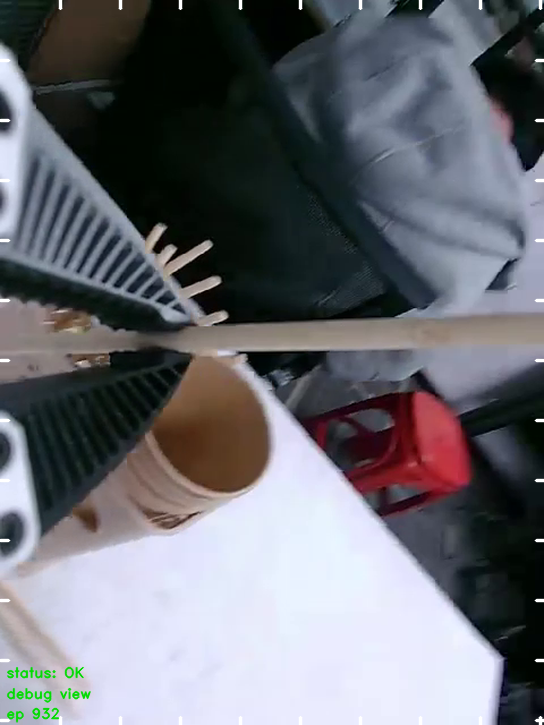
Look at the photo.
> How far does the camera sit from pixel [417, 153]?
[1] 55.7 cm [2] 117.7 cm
[1]
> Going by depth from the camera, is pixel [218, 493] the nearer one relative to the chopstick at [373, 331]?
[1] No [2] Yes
[1]
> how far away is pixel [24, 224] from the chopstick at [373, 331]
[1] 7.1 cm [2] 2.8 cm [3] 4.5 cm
[1]
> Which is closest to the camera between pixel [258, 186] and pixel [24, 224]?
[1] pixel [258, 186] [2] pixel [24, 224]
[2]
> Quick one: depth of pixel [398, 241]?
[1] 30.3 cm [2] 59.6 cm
[2]
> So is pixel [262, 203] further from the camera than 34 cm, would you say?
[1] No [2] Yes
[2]
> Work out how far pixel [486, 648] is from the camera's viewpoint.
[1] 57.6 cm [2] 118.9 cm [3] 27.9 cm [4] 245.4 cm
[1]
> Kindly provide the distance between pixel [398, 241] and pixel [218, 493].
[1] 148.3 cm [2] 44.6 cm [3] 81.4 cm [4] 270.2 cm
[2]
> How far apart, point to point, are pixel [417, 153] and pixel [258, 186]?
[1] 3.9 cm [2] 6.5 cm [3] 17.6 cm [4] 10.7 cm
[3]
